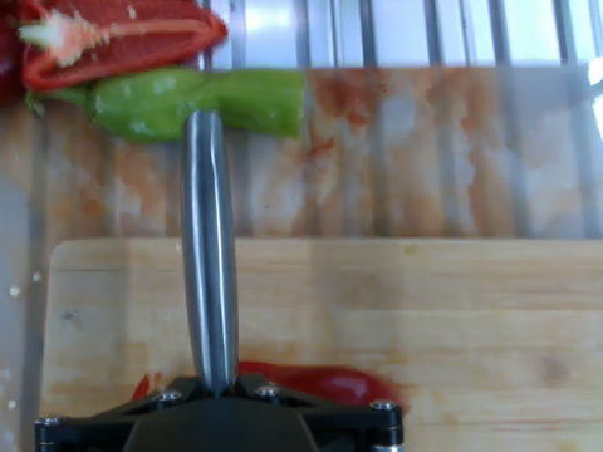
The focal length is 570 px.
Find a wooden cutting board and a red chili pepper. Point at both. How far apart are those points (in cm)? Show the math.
Wooden cutting board: at (479, 319), depth ≈ 30.4 cm
Red chili pepper: at (106, 38), depth ≈ 31.9 cm
Gap in the image plane ≈ 25.5 cm
Depth gap = 31.9 − 30.4 = 1.5 cm
Total distance = √(gap in the image plane² + depth gap²) = √(25.5² + 1.5²) = 25.5 cm
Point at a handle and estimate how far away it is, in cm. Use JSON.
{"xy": [209, 239], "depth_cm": 15.4}
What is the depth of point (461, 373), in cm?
29.9
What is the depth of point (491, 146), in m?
0.338
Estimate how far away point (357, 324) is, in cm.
30.4
